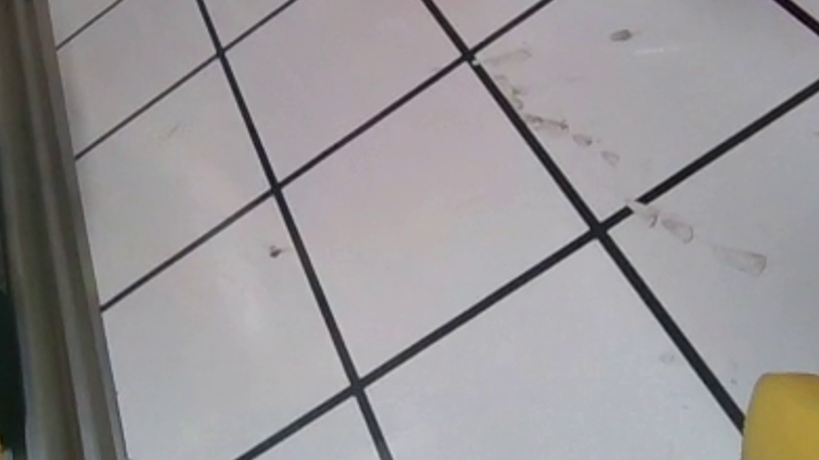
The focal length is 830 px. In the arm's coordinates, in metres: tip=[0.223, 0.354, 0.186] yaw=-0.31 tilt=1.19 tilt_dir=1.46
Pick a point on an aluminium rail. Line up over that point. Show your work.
Aluminium rail: at (38, 238)
Where the gripper would land: below the image
Gap right in the image ≈ -0.263 m
Gap up in the image ≈ 0.184 m
Image right, in the arm's axes = (cos(yaw), sin(yaw)) = (cos(-0.31), sin(-0.31)) = (0.952, -0.305)
Image up, in the arm's axes = (-sin(yaw), cos(yaw)) = (0.305, 0.952)
Move = gap right × image right + gap up × image up = -0.263 × (0.952, -0.305) + 0.184 × (0.305, 0.952) = (-0.194, 0.255) m
New position = tip + move = (0.223, 0.354) + (-0.194, 0.255) = (0.029, 0.609) m
Distance to move = √((-0.194)² + 0.255²) = 0.320 m
Lined up before the move (within 0.02 m)? 0.320 ≥ 0.02, so no
